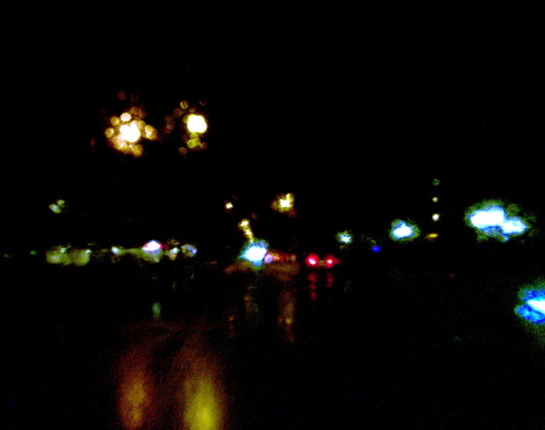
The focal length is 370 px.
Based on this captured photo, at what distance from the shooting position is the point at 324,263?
94.6 ft

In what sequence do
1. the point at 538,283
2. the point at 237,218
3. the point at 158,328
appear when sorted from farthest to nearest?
the point at 237,218
the point at 158,328
the point at 538,283

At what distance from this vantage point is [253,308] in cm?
1129

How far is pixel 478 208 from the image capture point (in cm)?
5988

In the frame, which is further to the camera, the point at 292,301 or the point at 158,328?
the point at 292,301

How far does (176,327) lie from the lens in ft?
26.8

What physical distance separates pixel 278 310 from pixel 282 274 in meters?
18.4

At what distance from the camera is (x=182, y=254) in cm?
5423

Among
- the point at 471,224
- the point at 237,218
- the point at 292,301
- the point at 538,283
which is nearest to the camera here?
the point at 538,283

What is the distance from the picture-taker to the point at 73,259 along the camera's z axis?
49.4 m

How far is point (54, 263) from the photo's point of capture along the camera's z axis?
1783 inches

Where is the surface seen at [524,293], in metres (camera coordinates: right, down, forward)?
(3.03, 0.97, 4.78)

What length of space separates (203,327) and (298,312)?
3.14 meters

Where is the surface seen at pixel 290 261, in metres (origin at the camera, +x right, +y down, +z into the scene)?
(2.75, 8.23, 65.62)

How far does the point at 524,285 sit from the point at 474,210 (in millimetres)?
61478

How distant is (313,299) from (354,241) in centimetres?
6198

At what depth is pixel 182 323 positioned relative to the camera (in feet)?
28.6

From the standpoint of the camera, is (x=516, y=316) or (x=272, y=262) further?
(x=272, y=262)

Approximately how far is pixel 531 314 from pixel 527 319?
0.12m

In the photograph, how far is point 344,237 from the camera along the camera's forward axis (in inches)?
2925

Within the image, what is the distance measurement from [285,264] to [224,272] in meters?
37.3

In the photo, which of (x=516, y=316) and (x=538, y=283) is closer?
(x=516, y=316)

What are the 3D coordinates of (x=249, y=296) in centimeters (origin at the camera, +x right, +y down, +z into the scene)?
(-96, 325, 1434)
